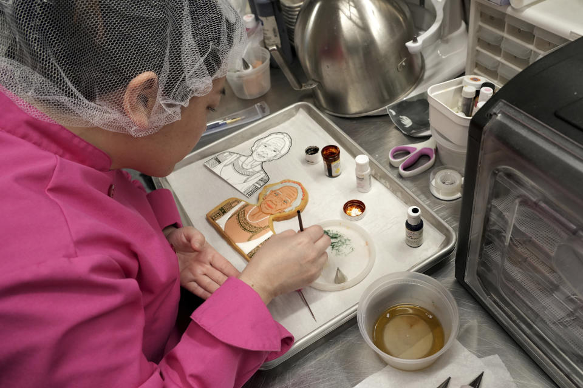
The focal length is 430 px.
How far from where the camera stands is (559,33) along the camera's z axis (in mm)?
803

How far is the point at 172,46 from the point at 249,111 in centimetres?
83

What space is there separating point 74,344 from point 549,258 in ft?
2.03

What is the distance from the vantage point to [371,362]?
740mm

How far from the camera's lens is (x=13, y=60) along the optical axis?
1.63 feet

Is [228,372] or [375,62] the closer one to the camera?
[228,372]

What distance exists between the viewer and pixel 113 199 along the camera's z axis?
0.70 m

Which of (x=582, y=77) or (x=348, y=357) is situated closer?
(x=582, y=77)

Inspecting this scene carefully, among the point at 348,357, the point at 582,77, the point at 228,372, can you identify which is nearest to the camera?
the point at 582,77

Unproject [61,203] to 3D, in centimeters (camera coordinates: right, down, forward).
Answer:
(-29, 1, 54)

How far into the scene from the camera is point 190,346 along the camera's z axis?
65 centimetres

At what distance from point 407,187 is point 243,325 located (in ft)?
1.79

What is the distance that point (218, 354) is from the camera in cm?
64

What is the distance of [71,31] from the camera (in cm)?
48

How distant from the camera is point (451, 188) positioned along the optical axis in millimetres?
956

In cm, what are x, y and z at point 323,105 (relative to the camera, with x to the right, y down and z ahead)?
(9, -26, 127)

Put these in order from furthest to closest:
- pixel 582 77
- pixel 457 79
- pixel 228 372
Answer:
1. pixel 457 79
2. pixel 228 372
3. pixel 582 77

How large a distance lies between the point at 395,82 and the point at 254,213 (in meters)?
0.54

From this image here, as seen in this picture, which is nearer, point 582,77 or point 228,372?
point 582,77

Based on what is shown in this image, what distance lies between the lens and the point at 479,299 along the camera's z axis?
2.51ft

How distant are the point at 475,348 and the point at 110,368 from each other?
57 cm

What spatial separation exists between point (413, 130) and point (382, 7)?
12.8 inches

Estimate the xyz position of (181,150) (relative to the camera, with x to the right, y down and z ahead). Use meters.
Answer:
(-0.19, -0.07, 0.73)
